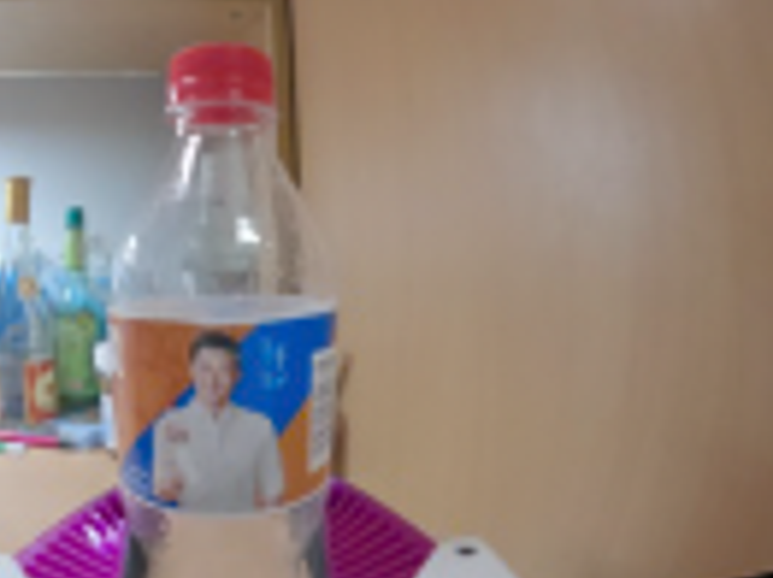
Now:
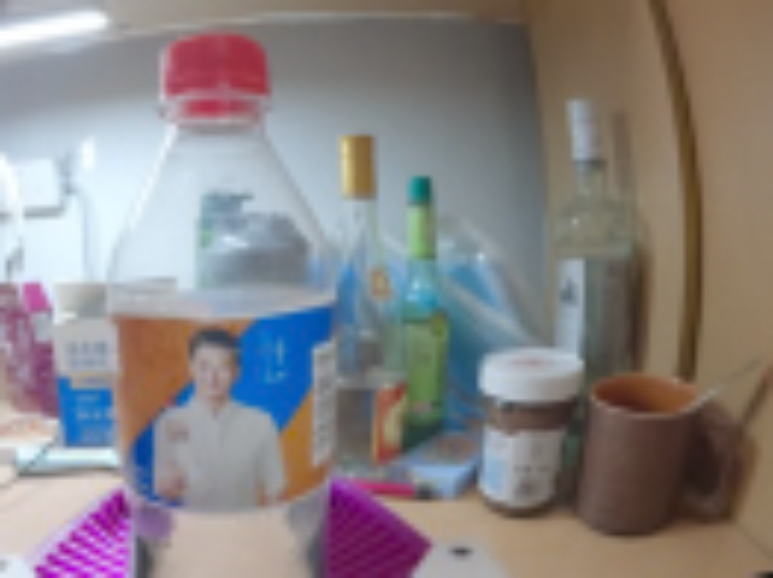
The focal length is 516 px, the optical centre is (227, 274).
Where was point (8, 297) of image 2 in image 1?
out of view
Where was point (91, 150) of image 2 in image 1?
out of view
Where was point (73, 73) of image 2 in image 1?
out of view
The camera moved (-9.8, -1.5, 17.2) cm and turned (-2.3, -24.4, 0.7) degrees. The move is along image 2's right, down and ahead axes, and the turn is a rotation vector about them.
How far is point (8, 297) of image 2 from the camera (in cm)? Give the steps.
Same point in image 1: out of view, so can't triangulate
Estimated depth ≈ 56.7 cm
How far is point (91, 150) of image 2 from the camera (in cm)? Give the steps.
Same point in image 1: out of view, so can't triangulate
Estimated depth ≈ 74.9 cm
